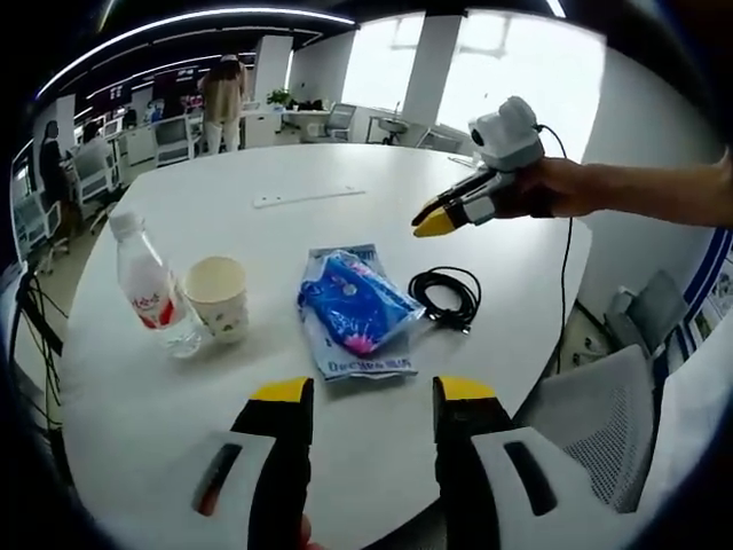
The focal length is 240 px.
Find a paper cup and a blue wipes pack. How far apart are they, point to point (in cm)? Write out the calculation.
Paper cup: at (214, 281), depth ≈ 21.9 cm
Blue wipes pack: at (360, 312), depth ≈ 27.5 cm
Offset in the image plane ≈ 15.9 cm
Depth offset = 27.5 − 21.9 = 5.6 cm
Distance = √(offset in the image plane² + depth offset²) = √(15.9² + 5.6²) = 16.9 cm
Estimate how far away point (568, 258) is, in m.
0.62
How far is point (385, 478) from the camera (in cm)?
16.0
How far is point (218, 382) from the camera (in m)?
0.20
